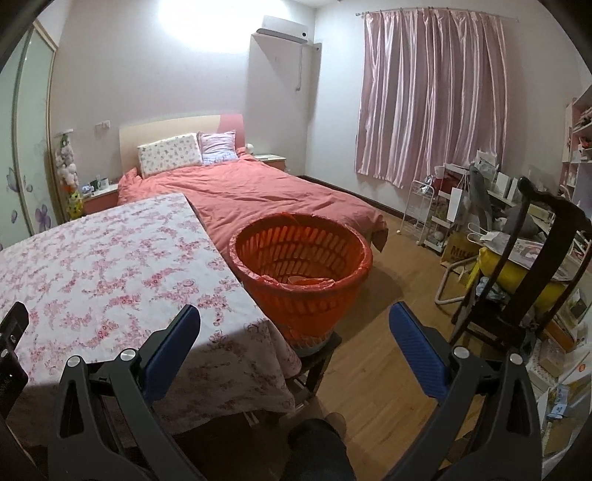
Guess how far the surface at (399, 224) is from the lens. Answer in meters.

roughly 2.27 meters

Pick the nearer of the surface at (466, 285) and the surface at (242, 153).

the surface at (466, 285)

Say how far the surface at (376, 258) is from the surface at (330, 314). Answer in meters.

roughly 1.44 meters

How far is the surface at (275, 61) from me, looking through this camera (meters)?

roughly 2.31 meters

